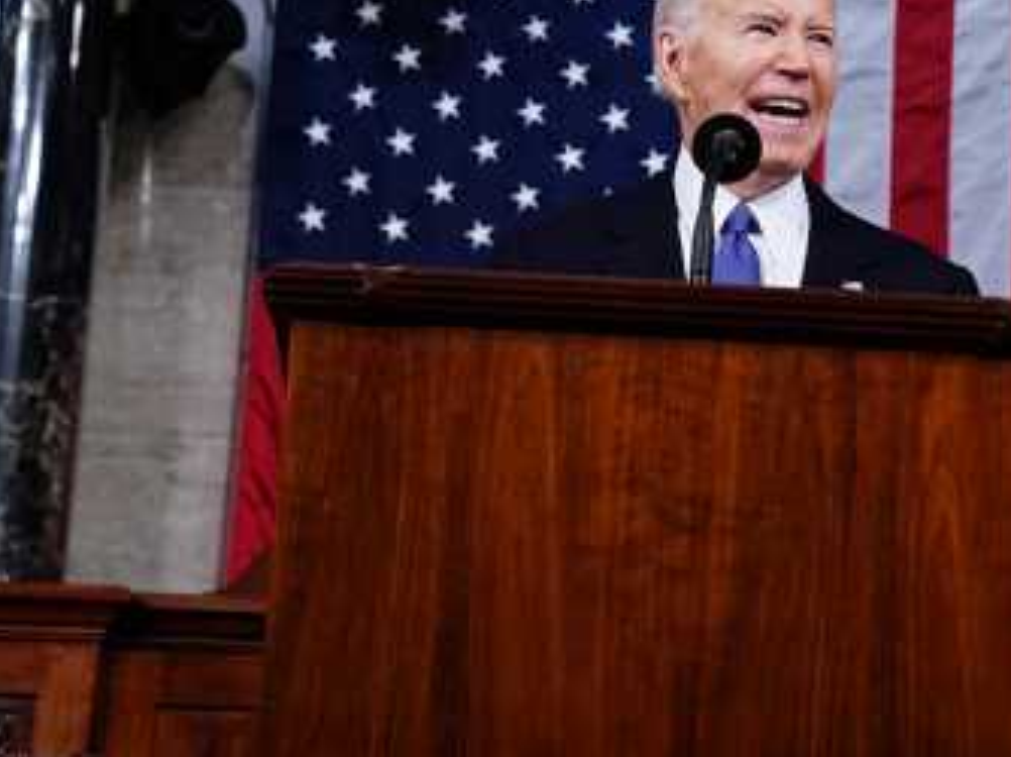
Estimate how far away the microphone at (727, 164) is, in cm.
434.0
